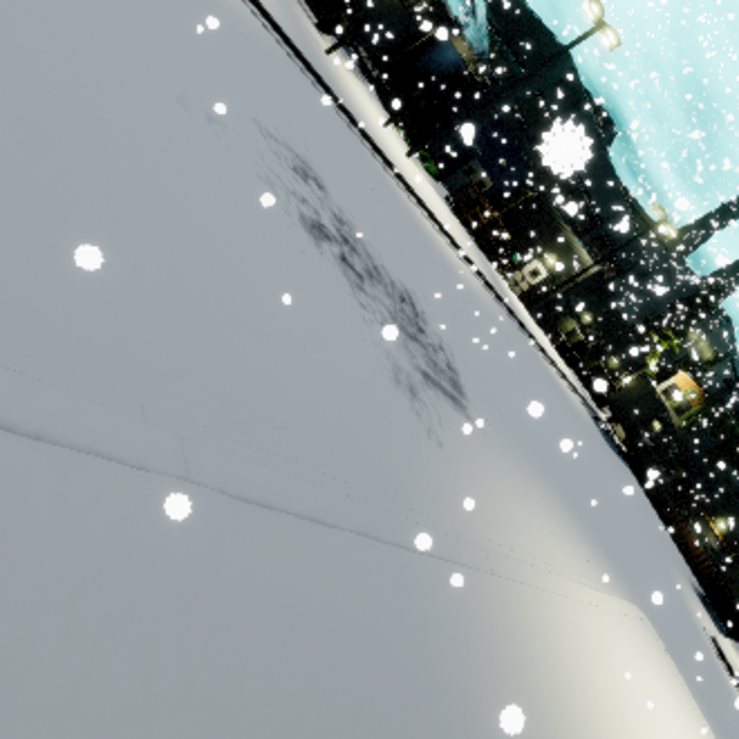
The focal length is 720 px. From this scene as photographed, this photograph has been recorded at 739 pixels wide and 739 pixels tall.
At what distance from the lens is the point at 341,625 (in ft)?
16.9

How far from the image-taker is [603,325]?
46.5 meters

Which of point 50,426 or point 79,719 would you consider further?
point 50,426

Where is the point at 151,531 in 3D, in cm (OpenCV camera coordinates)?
(-107, 81, 409)

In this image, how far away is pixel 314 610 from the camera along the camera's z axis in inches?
196

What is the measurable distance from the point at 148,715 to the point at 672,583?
30.3m

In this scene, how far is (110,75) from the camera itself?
7856 mm

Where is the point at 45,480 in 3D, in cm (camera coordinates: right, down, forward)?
(-143, 48, 369)

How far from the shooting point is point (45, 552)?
11.4 feet

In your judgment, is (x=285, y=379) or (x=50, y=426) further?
(x=285, y=379)

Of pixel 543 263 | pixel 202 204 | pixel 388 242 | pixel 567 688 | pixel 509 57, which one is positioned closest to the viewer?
pixel 202 204

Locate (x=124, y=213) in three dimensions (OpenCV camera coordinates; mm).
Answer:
(-1987, -1347, 6406)

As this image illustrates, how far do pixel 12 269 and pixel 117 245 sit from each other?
1.30 meters

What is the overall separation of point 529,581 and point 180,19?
9999mm

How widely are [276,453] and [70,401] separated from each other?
2447 millimetres

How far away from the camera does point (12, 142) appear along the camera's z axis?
5567 millimetres

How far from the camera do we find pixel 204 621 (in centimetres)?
405

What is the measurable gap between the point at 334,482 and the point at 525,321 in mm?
30829

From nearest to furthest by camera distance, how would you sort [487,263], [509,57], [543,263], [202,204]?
[202,204], [487,263], [509,57], [543,263]

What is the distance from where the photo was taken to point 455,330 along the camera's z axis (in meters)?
17.7

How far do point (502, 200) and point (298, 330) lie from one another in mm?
38621

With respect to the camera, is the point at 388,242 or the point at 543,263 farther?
the point at 543,263

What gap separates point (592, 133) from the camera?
42792mm
